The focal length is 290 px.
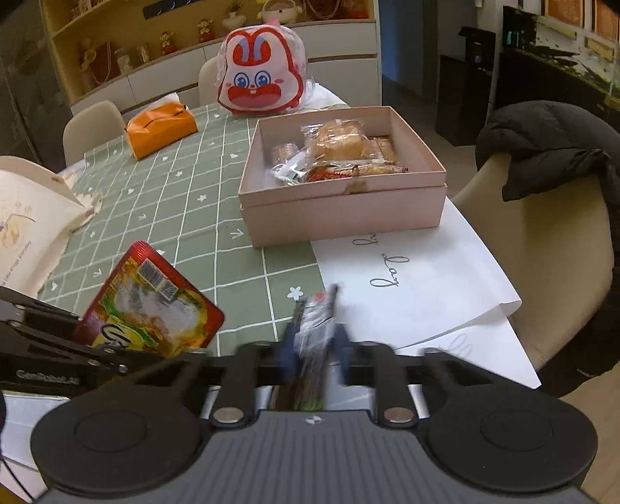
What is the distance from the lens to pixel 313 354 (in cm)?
13.1

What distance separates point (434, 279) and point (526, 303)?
16.30 inches

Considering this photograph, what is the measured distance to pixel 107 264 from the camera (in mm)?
307

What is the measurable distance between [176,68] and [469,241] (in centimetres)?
146.8

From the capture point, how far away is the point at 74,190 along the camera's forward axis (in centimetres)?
50.3

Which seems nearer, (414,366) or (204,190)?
(414,366)

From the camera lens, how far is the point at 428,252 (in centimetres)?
26.7

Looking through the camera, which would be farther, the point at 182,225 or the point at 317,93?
the point at 317,93

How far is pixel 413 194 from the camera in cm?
25.9

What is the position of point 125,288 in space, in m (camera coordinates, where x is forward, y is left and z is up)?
(0.165, 0.127, -0.018)

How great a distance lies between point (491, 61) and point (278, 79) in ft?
6.61

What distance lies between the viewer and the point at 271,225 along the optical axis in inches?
10.86

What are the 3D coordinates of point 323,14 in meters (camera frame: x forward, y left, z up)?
(1.150, -0.053, 1.355)

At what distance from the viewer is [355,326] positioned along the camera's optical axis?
22.6 centimetres

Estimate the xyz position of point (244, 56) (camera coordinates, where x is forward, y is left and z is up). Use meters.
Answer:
(0.477, 0.144, 0.427)

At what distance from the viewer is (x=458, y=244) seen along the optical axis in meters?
0.27

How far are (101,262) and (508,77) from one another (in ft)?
7.89

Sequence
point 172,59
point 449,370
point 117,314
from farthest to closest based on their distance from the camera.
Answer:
1. point 172,59
2. point 117,314
3. point 449,370

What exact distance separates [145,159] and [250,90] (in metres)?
0.27

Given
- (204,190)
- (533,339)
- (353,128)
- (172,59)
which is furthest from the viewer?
(172,59)

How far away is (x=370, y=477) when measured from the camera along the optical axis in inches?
1.51

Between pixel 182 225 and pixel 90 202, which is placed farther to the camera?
pixel 90 202

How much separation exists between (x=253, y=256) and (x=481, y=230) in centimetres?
54.9
